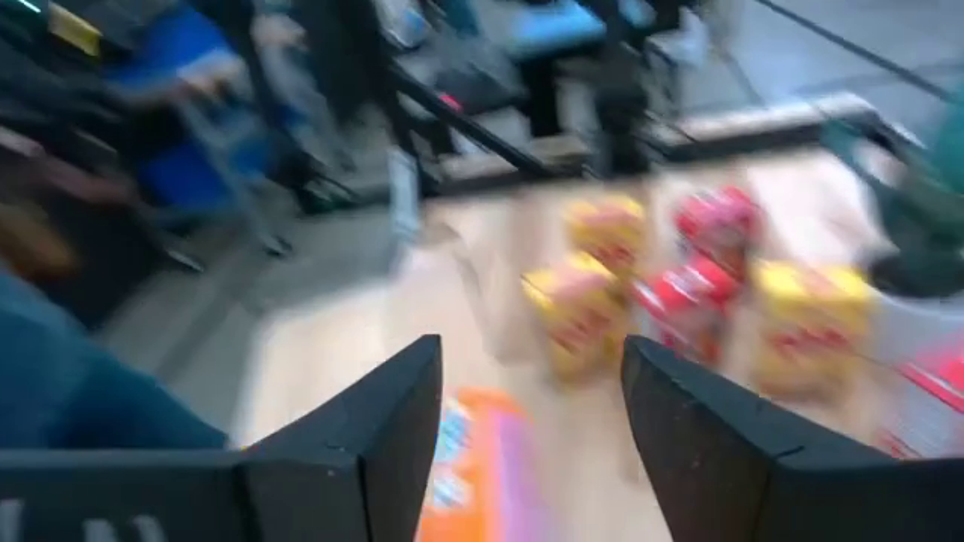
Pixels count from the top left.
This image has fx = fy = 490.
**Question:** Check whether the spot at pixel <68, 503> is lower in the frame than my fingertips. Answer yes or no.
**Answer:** Yes

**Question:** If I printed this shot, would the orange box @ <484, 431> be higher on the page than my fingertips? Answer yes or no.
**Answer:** No

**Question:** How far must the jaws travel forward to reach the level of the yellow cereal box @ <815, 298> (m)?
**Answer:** 0.240

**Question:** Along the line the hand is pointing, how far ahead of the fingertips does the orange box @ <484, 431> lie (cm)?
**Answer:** 11.9

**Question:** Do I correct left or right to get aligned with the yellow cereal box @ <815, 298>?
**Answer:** right

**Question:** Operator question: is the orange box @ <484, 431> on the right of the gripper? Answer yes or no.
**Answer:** No

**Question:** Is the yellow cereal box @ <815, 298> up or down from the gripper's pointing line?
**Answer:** down

